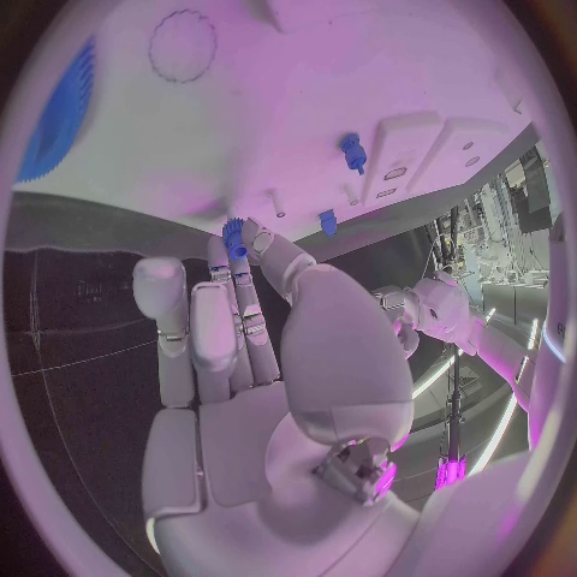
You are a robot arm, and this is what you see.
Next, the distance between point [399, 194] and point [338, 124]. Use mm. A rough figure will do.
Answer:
161
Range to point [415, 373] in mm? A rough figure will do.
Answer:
1027
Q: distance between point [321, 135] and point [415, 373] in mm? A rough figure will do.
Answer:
1591
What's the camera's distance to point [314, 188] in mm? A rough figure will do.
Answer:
142
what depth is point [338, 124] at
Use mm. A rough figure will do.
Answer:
76
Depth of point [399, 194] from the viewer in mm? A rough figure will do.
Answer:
173
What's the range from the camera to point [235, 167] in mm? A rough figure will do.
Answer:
92
